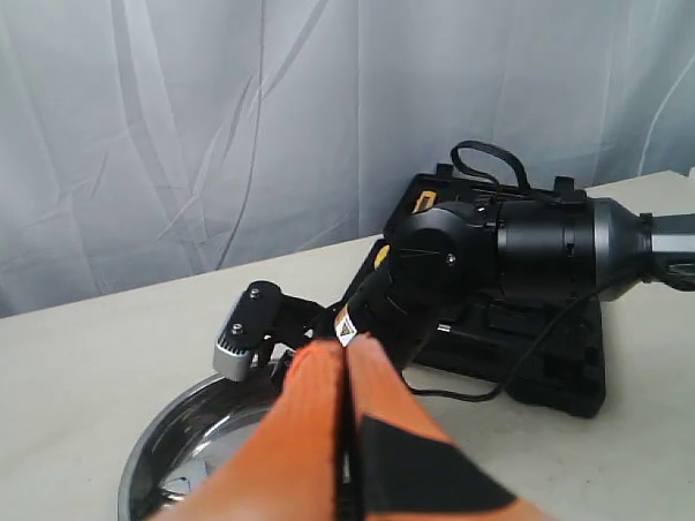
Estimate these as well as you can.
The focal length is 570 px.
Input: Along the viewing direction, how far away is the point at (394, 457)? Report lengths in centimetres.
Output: 7.5 centimetres
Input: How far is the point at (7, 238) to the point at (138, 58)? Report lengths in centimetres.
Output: 28.5 centimetres
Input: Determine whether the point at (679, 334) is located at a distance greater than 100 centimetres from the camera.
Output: No
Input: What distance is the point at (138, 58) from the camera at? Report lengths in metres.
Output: 0.669 metres
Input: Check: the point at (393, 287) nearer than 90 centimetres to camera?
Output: Yes
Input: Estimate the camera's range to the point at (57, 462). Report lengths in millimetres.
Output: 498 millimetres
